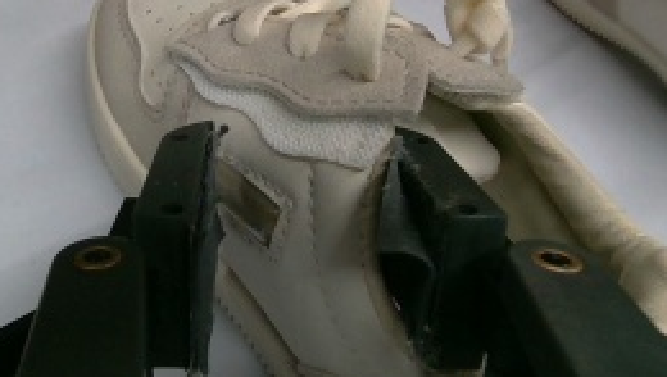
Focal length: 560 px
Estimate the camera's range to the point at (196, 339).
7.6 cm
Estimate the camera's range to the point at (540, 283).
7.0 cm
Estimate the camera's range to the point at (527, 70).
23.2 cm
Estimate the camera's range to the point at (373, 237).
9.0 cm
Estimate the camera's range to the point at (293, 224).
9.4 cm
Estimate the camera's range to the point at (370, 106).
9.2 cm
